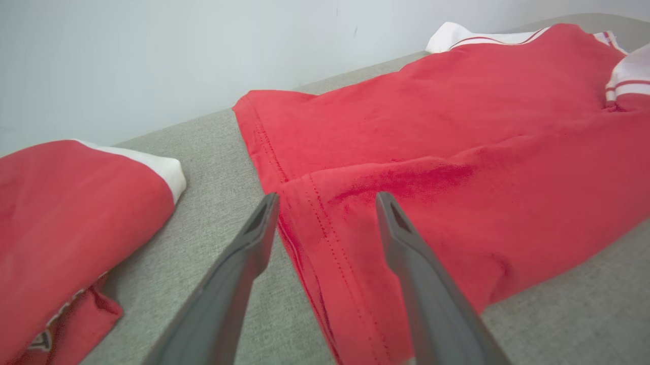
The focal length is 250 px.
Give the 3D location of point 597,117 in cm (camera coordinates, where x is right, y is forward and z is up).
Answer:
(21.0, 17.9, 5.8)

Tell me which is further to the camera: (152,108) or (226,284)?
(152,108)

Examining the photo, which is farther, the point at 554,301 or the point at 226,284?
the point at 554,301

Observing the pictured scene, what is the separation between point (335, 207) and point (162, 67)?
15.74 inches

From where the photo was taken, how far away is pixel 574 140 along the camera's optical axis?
16.9cm

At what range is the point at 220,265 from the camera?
0.237 ft

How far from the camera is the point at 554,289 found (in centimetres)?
11.6

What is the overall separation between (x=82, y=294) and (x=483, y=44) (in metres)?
0.423

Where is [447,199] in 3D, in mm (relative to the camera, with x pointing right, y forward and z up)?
(71, 145, -4)

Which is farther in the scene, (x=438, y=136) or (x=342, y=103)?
(x=342, y=103)

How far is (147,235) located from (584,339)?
0.770 ft

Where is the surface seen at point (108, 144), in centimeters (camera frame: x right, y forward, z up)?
(-37.4, 40.3, 8.3)

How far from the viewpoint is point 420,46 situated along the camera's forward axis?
0.497 meters

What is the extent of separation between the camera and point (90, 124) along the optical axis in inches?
14.78

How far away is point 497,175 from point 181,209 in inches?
8.51

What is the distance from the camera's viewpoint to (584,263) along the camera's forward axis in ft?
0.408

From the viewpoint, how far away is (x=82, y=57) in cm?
32.1

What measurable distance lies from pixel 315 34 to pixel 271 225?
43.0 cm

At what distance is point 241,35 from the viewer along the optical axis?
37.7 centimetres

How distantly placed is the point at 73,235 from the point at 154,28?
34.7cm

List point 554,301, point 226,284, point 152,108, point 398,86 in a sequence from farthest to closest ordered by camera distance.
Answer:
point 152,108, point 398,86, point 554,301, point 226,284

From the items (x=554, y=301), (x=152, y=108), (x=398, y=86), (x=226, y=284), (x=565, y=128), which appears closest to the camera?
(x=226, y=284)

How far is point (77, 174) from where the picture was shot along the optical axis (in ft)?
0.538
